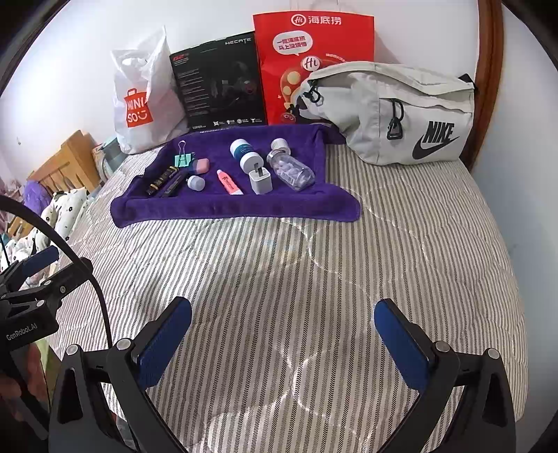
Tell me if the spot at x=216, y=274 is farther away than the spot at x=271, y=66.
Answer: No
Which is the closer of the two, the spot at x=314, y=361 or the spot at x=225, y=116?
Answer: spot at x=314, y=361
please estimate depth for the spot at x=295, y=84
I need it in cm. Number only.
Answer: 34.8
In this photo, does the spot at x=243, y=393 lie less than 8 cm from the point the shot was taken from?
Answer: No
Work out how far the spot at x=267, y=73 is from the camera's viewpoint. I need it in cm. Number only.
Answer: 33.9
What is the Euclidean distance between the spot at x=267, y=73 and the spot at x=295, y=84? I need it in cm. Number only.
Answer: 6.3
